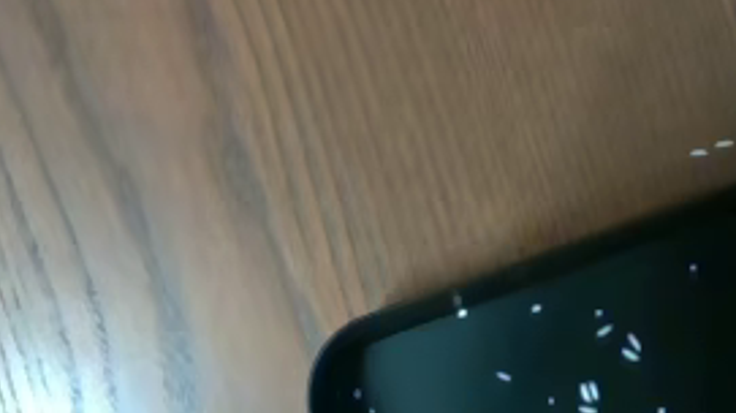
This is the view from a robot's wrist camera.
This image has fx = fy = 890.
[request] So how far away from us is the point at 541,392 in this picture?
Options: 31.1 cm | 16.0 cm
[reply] 31.1 cm
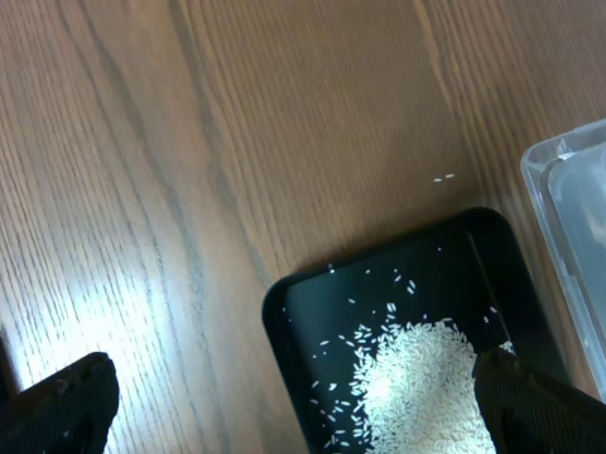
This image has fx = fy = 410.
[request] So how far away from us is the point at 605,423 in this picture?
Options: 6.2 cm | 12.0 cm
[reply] 6.2 cm
